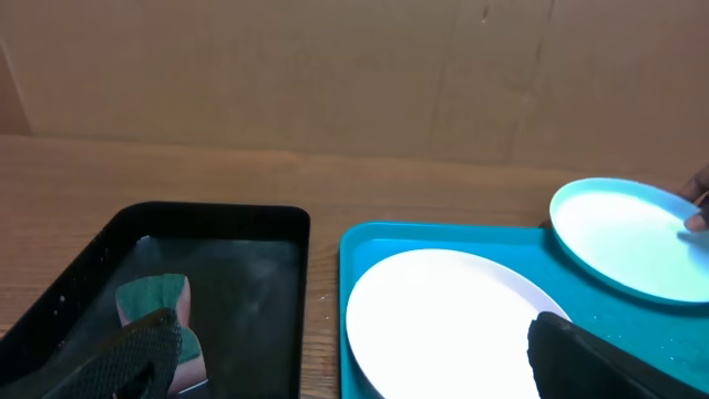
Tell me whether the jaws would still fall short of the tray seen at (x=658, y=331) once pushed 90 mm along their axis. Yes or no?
Yes
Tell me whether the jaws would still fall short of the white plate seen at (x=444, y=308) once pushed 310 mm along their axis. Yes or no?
No
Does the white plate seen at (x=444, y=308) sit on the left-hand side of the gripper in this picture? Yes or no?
No
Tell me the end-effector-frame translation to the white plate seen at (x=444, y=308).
Right: 79 mm, then down: 155 mm, then forward: 174 mm
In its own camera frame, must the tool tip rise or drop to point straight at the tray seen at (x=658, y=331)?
Down
